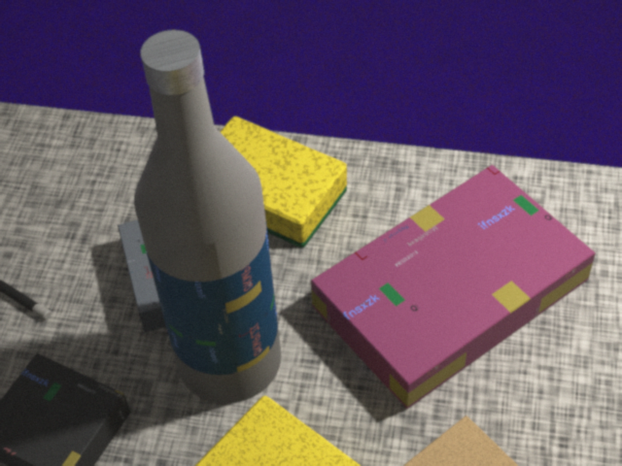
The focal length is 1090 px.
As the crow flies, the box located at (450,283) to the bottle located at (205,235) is 230 mm.
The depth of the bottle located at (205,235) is 621 mm.
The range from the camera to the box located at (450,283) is 782 mm.
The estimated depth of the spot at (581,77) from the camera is 2259 mm.
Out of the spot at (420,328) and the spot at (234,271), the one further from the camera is the spot at (420,328).
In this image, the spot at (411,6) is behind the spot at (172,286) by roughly 1749 mm.
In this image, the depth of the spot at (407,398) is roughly 749 mm.
